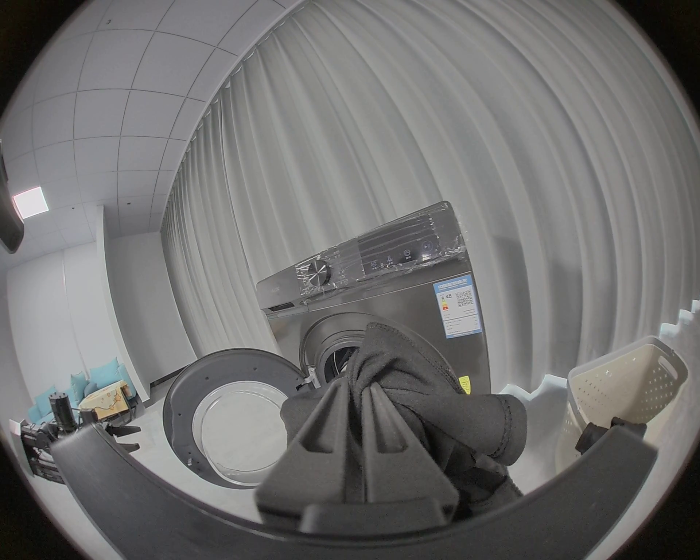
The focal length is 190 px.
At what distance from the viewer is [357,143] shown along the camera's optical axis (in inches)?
31.45

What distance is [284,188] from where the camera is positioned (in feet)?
3.29

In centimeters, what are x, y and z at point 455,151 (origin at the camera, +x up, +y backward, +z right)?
(51.1, -60.5, 41.9)

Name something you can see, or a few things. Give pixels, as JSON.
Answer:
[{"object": "basket", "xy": [627, 387]}]

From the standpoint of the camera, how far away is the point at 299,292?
1.566ft

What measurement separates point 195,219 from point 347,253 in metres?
2.19

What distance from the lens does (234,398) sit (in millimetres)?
395

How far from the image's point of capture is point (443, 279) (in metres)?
0.31

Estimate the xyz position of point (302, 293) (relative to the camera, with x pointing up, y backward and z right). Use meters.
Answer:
(-0.036, -0.471, -0.121)

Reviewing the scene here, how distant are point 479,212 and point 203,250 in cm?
227.0

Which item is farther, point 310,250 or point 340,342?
point 310,250

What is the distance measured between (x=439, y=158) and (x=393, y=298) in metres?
0.60

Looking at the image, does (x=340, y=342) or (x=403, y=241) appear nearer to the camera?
(x=403, y=241)

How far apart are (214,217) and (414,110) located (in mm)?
1664

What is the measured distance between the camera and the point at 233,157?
3.712 ft

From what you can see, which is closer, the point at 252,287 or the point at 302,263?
the point at 302,263

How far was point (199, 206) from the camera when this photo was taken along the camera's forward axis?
1.55 m

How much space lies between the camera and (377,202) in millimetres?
859
